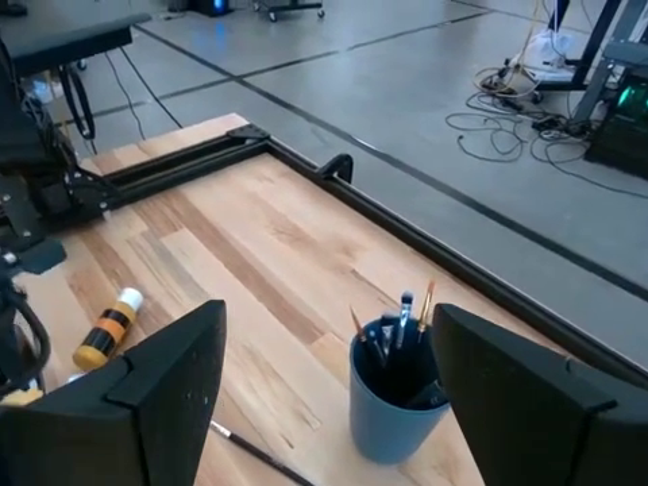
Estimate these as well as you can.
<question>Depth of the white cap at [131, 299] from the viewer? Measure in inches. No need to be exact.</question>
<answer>19 in</answer>
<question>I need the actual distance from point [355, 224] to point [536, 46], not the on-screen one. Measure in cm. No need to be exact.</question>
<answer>356 cm</answer>
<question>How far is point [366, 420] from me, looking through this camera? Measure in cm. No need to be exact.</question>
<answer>35 cm</answer>
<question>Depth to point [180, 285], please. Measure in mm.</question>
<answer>542 mm</answer>
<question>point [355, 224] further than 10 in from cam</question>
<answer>yes</answer>
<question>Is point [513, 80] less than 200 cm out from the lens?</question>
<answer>no</answer>
